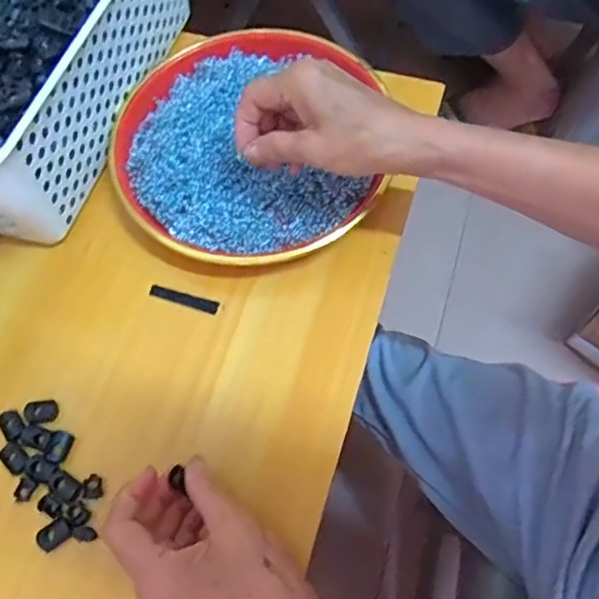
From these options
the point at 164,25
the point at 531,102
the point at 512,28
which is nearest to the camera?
the point at 164,25

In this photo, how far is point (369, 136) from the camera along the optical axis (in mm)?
329

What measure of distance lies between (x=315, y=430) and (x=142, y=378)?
129 mm

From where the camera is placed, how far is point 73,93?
15.23 inches

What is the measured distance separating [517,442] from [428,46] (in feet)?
2.169

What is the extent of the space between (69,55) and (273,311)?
0.221 m

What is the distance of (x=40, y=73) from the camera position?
1.482 feet

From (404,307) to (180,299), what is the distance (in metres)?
0.625

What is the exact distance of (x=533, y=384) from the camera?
537 mm

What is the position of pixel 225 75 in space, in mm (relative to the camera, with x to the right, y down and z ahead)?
(-61, -184, 459)

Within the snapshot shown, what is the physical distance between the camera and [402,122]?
1.078 ft

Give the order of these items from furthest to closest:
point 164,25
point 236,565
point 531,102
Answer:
point 531,102 > point 164,25 > point 236,565

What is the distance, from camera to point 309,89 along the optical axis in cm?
33.4

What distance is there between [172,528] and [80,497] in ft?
0.226

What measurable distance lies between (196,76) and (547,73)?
729 millimetres

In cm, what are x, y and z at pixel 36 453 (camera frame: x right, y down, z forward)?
(-17.4, 10.2, 37.0)

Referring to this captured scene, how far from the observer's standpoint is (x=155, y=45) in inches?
18.77

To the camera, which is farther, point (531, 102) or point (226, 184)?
point (531, 102)

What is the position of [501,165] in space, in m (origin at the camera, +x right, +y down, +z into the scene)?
(0.120, -0.079, 0.331)

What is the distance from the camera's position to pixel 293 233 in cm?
41.1

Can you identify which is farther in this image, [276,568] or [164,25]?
[164,25]

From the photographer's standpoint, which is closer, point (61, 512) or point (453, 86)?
point (61, 512)

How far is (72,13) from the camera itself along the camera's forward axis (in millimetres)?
491
